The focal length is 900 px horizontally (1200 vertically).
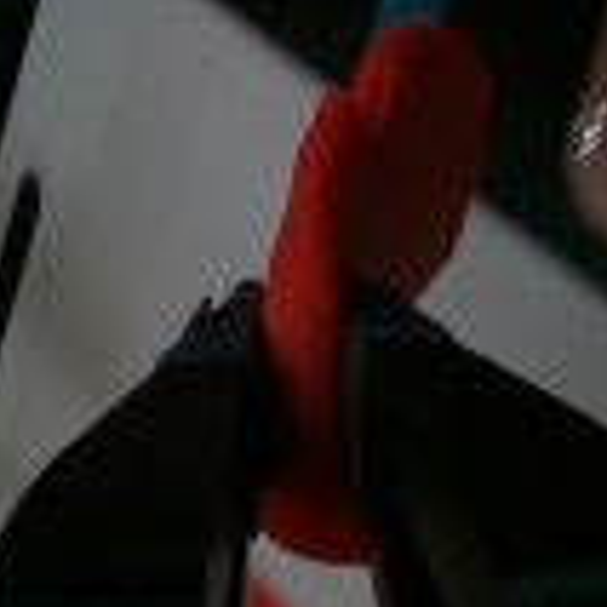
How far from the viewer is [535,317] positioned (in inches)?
10.84

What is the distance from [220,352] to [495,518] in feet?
0.145

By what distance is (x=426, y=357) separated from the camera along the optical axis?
111 millimetres

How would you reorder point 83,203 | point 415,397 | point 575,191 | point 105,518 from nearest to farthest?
point 105,518
point 415,397
point 575,191
point 83,203

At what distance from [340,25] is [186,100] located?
7.8 cm

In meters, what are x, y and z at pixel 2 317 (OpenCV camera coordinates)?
(-0.150, 0.005, 0.442)

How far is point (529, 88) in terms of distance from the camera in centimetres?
27.9

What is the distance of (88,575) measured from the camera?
0.242 feet

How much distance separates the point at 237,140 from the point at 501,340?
0.401 ft

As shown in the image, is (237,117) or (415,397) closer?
(415,397)

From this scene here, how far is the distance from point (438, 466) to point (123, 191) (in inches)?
12.50

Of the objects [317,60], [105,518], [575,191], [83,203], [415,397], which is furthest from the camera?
[83,203]

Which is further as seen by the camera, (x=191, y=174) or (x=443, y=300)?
(x=191, y=174)

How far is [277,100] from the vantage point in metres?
0.337

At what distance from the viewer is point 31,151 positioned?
0.433 metres

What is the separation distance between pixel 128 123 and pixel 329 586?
17.2cm

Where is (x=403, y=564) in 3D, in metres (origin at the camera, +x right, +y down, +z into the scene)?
(0.012, 0.024, 0.116)

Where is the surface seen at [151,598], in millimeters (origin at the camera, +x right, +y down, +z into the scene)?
(-12, 18, 73)

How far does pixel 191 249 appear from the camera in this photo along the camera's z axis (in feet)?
1.191

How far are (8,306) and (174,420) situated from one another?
1.206 ft

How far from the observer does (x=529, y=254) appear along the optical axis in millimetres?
277

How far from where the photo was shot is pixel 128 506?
0.082 m

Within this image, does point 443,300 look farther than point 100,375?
No
